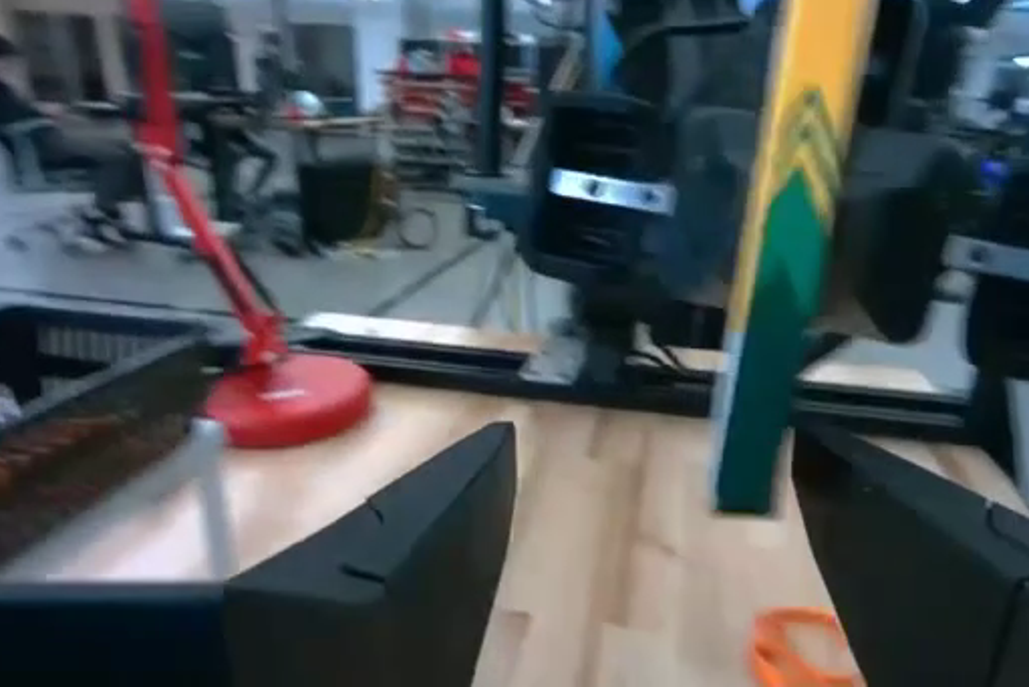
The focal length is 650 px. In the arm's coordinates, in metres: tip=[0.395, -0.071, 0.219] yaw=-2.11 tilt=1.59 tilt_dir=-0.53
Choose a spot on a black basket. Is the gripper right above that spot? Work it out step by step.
Black basket: pixel (99, 375)
Spot straight below the gripper: below the picture
Gap right in the picture ≈ -0.192 m
Gap up in the picture ≈ 0.119 m
Picture right, in the arm's axes = (cos(yaw), sin(yaw)) = (cos(-2.11), sin(-2.11)) = (-0.513, -0.858)
Picture up, in the arm's axes = (-sin(yaw), cos(yaw)) = (0.858, -0.513)
Move = gap right · picture right + gap up · picture up = -0.192 · (-0.513, -0.858) + 0.119 · (0.858, -0.513) = (0.201, 0.104) m
Goal = tip + move = (0.395, -0.071) + (0.201, 0.104) = (0.596, 0.033) m
Length of the move = √(0.201² + 0.104²) = 0.226 m
Lined up (within 0.02 m)? 0.226 ≥ 0.02, so no
